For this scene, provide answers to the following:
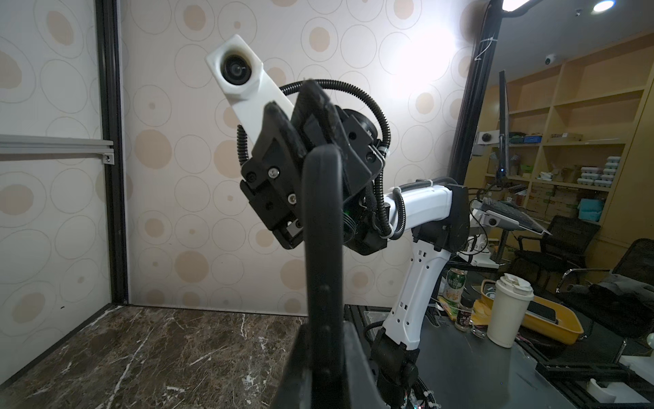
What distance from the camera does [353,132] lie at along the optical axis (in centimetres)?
17.9

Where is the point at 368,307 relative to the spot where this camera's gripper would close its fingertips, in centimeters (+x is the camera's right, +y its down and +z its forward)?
(15.7, 28.8, 71.3)

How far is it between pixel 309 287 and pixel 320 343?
0.64 inches

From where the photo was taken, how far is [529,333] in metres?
0.997

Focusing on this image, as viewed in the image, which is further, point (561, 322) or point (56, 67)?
point (561, 322)

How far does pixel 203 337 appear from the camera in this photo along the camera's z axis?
23.43 inches

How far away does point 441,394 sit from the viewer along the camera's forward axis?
1.741 ft

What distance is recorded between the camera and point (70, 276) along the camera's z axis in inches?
22.62

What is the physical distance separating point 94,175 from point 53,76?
222 millimetres

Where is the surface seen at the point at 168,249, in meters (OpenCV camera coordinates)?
(-0.492, 0.132, 0.721)

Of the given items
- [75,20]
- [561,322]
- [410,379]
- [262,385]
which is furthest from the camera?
[561,322]

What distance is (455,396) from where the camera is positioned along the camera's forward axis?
53.0 cm

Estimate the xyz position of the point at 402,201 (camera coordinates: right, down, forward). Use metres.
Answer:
(0.113, -0.004, 0.331)

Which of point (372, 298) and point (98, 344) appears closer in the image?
point (98, 344)

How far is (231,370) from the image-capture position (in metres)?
0.519

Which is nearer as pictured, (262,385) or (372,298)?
(262,385)

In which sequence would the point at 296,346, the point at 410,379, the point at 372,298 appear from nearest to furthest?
the point at 296,346
the point at 410,379
the point at 372,298

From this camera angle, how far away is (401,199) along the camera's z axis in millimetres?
329

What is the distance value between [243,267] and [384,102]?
25.97 inches

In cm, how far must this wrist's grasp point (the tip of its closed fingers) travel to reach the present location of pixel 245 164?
11.8

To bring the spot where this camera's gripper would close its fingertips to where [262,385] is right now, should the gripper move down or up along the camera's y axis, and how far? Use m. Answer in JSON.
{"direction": "down", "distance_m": 0.315}

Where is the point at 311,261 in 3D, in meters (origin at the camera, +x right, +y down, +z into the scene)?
(-0.003, 0.014, 0.061)

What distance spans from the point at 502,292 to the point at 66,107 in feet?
4.051

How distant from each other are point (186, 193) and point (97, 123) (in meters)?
0.264

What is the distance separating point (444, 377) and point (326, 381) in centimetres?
69.2

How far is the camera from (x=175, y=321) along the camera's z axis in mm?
633

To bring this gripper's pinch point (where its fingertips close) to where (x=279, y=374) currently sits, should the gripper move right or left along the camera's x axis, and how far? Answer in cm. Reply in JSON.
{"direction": "left", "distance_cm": 10.1}
